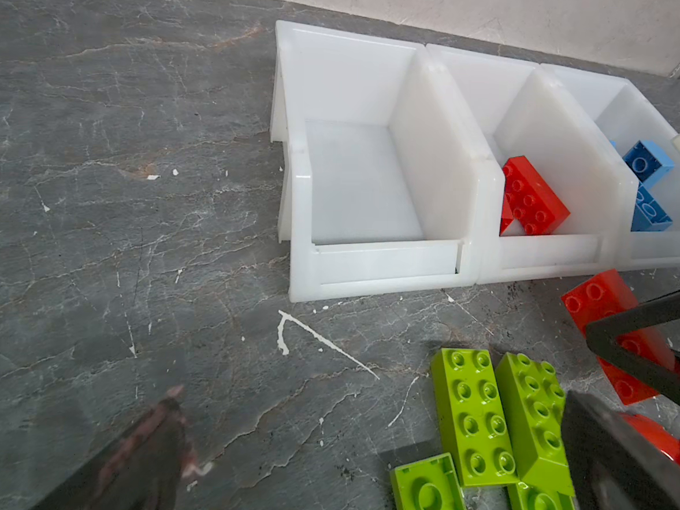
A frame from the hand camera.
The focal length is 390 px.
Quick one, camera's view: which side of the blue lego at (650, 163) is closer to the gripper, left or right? Left.
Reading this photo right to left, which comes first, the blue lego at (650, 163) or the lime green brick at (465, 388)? The blue lego.
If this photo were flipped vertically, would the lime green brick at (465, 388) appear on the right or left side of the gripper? Right.
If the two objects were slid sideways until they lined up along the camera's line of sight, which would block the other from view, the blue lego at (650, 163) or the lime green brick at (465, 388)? The lime green brick.
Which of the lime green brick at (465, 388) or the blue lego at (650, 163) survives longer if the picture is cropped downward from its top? The lime green brick.
